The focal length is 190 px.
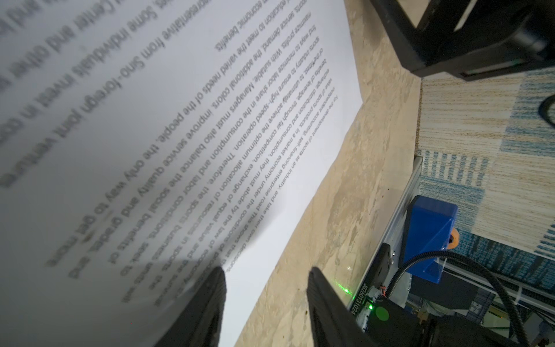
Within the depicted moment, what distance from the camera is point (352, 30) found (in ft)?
0.419

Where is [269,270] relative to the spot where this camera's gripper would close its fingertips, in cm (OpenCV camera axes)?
(0.1, 0.6, 2.1)

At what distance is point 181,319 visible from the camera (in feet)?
0.204

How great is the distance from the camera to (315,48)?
102 millimetres

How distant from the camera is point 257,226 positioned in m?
0.101

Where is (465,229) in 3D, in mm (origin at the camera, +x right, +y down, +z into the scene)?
(454, 131, 445)

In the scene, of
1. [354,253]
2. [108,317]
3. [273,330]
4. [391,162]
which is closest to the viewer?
[108,317]

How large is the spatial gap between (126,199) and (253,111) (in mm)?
53

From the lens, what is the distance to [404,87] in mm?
228

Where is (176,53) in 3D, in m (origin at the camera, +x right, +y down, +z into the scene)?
(-0.028, -0.033, 0.059)

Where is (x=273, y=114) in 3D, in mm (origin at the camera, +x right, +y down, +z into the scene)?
(2, -23, 90)

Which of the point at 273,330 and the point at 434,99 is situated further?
the point at 434,99

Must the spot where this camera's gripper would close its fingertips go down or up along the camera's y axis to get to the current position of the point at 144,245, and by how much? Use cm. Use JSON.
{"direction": "up", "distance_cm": 2.7}

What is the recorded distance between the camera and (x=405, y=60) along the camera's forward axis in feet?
0.458

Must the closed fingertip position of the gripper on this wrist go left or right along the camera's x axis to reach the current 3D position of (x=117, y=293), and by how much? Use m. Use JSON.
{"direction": "left", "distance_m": 0.047}

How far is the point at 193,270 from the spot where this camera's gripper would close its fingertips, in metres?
0.036

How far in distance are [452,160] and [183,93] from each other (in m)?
0.499

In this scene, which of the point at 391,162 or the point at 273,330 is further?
the point at 391,162

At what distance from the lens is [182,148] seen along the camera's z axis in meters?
0.066

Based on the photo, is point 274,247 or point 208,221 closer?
point 208,221

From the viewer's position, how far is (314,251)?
0.517 feet

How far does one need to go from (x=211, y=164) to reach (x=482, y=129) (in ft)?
1.489

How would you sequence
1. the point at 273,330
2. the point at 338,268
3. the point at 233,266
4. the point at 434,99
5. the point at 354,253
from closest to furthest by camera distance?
1. the point at 233,266
2. the point at 273,330
3. the point at 338,268
4. the point at 354,253
5. the point at 434,99

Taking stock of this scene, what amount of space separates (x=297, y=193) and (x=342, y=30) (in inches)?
3.91

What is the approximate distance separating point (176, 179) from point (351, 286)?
0.263 meters

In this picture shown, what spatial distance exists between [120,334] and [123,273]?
0.068 ft

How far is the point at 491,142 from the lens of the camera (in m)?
0.322
